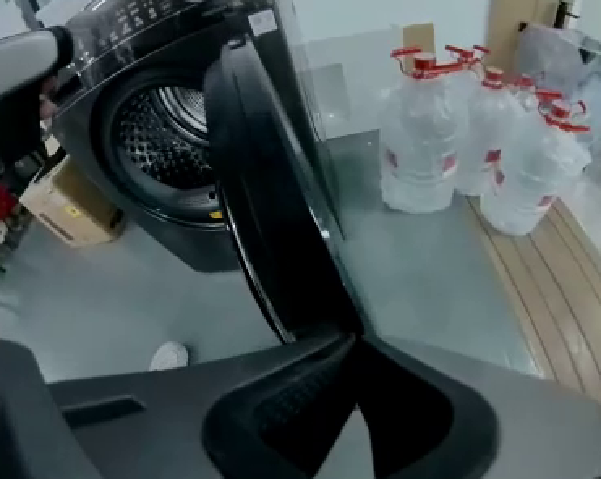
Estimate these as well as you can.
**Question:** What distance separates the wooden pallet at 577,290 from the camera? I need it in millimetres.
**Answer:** Roughly 516 millimetres.

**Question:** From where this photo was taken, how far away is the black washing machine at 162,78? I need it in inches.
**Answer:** About 14.7 inches.

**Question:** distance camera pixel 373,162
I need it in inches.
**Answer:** Around 40.2 inches.

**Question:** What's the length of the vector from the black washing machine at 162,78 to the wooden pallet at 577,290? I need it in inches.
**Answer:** Estimated: 52.2 inches.

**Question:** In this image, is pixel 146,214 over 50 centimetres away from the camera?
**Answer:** Yes.

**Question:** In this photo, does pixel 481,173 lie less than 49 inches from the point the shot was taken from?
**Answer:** Yes.

